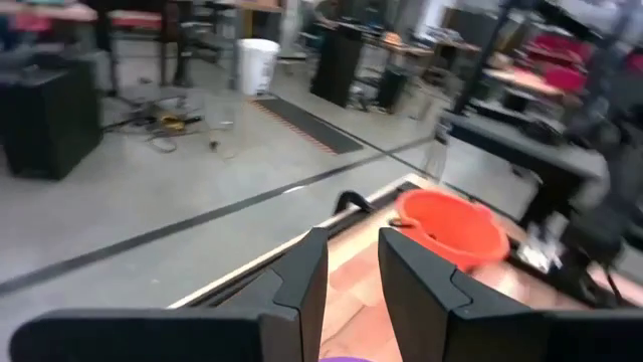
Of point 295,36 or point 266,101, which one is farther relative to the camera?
point 295,36

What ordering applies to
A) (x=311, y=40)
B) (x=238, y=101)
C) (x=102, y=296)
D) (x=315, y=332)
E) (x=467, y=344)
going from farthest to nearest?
(x=311, y=40), (x=238, y=101), (x=102, y=296), (x=315, y=332), (x=467, y=344)

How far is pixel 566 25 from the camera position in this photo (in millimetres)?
998

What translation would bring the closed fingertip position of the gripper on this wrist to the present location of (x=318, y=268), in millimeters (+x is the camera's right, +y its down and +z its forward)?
(-11, 1, -32)

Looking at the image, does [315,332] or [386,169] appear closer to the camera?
[315,332]

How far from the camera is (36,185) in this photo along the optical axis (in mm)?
1817

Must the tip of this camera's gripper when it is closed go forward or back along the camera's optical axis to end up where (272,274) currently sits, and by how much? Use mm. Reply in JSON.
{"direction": "back", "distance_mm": 37}

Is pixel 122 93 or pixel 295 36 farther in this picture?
pixel 295 36

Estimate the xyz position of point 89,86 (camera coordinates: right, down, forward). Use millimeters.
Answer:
(-1527, -631, 2097)

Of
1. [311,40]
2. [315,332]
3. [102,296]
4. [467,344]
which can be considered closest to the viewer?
[467,344]

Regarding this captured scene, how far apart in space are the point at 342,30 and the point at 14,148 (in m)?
3.574

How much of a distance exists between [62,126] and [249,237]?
1238 mm

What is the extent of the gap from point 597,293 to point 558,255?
0.279ft

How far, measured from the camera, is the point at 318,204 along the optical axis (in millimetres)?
2263

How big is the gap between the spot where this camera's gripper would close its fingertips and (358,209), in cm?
57.8

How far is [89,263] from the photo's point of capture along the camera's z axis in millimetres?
1447

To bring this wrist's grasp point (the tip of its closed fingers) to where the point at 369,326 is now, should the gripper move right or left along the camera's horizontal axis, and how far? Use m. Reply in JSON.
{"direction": "right", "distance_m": 0.053}

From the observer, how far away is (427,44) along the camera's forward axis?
5.029 meters

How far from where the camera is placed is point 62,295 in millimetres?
1294

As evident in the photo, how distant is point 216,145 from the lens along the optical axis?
2718 mm

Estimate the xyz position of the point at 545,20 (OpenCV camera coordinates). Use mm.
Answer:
(669, -495, 976)

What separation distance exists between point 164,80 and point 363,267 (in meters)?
3.398

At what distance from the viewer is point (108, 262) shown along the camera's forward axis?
58.01 inches

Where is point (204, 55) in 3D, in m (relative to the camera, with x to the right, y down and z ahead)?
(-1.790, -1.911, 4.832)

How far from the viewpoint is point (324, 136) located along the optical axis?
11.031ft

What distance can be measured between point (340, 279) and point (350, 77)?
4.019 meters

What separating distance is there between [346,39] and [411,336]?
444.2 centimetres
